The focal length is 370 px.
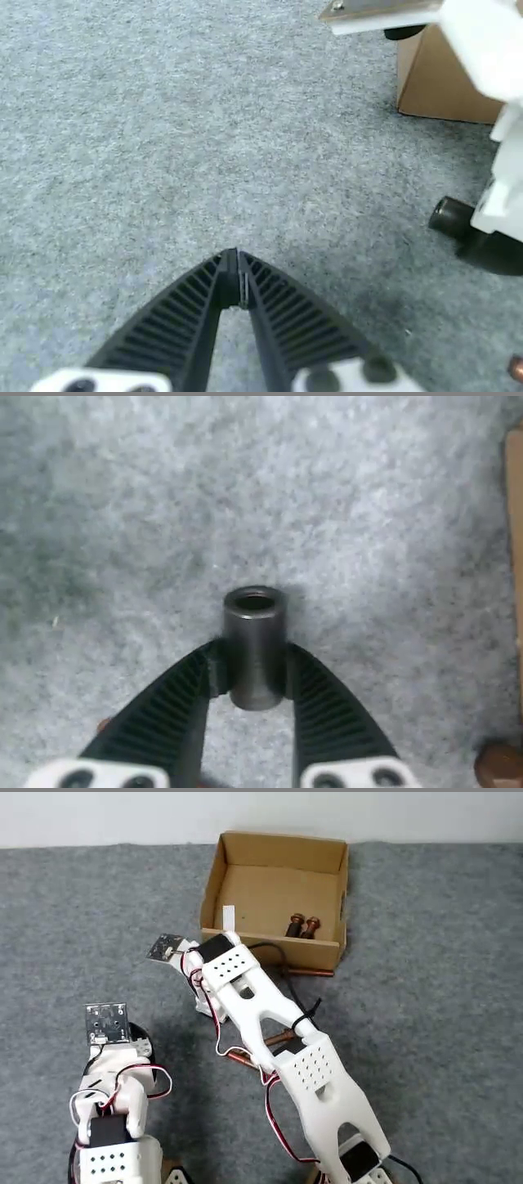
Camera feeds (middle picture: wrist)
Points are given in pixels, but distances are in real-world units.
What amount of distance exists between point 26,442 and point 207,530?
49mm

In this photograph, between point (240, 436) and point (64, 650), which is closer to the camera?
point (240, 436)

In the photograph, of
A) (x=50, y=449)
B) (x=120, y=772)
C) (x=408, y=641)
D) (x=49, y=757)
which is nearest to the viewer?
(x=120, y=772)

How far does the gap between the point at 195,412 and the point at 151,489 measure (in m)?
0.022

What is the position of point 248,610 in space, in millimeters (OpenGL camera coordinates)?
(-6, -5, -103)

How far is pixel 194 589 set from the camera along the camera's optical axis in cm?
10.8

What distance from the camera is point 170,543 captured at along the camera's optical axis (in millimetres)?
102

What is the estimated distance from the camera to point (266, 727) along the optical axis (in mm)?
132

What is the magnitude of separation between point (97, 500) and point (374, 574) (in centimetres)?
7.8

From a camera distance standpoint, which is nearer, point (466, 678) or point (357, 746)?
point (357, 746)

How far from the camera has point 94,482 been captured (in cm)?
9.5

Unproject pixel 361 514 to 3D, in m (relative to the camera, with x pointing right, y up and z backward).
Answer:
(0.025, 0.021, -0.099)

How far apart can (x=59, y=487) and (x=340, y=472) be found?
2.86 inches

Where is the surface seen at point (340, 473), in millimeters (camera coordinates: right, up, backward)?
(18, 30, -94)

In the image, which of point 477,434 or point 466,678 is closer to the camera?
point 477,434

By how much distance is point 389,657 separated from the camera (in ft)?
0.389

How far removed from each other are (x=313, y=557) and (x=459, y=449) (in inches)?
1.77

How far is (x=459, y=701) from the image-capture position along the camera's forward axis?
0.415ft

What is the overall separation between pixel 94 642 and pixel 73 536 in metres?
0.035

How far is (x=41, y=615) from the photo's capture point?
112 mm

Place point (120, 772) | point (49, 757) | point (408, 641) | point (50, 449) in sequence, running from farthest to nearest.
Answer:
1. point (49, 757)
2. point (408, 641)
3. point (50, 449)
4. point (120, 772)

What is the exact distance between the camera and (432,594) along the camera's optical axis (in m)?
0.109

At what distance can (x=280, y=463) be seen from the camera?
93mm
